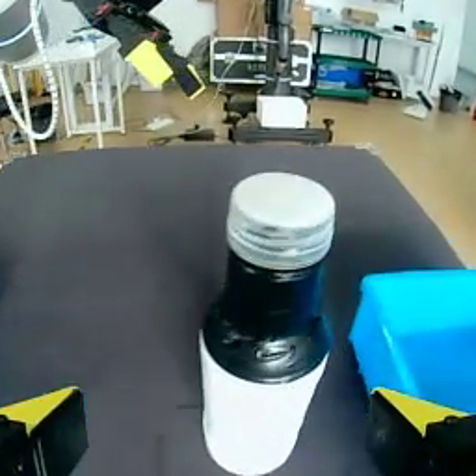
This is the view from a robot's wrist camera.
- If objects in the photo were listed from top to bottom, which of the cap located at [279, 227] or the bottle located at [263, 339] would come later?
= the bottle
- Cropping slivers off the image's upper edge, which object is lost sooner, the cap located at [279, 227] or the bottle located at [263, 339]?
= the cap
